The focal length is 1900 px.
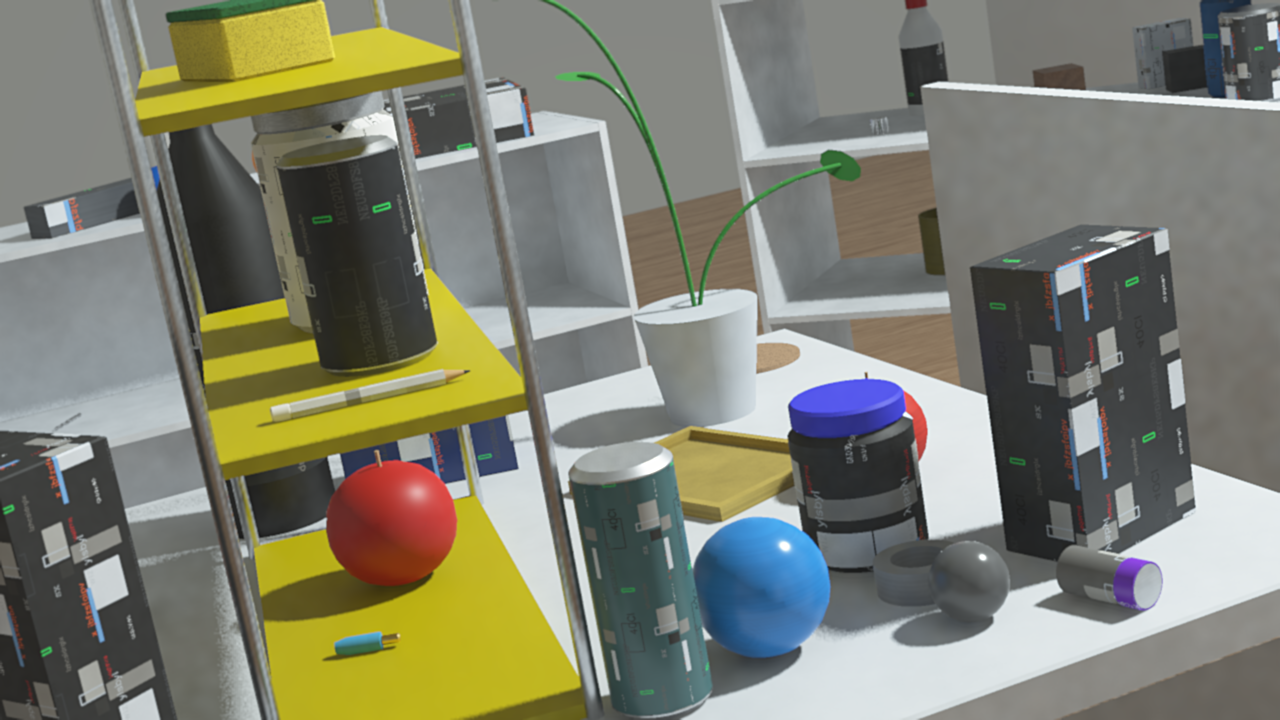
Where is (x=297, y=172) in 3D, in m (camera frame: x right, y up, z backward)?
(-0.181, 0.099, -1.003)

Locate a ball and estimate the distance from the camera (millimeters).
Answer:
[760,586], 971 millimeters

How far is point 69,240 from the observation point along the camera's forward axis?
2198 millimetres

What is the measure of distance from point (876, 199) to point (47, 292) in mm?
3494

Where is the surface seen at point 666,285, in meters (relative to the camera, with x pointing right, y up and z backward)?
(0.069, 0.194, -4.933)

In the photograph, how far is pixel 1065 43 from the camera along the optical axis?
19.543 ft

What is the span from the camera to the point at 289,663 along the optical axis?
3.597 feet

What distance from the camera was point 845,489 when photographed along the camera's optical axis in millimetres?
1085

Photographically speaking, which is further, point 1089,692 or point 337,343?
point 337,343

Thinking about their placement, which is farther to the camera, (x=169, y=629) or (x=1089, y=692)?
(x=169, y=629)

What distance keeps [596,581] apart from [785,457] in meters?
0.403

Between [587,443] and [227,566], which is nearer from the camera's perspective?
[227,566]

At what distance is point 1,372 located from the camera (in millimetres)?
2438

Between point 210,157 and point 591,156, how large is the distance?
1.172 m

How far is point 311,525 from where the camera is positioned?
54.00 inches

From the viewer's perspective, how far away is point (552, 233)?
105.21 inches

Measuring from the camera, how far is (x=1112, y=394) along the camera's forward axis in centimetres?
104.7

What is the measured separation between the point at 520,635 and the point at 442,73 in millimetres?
347
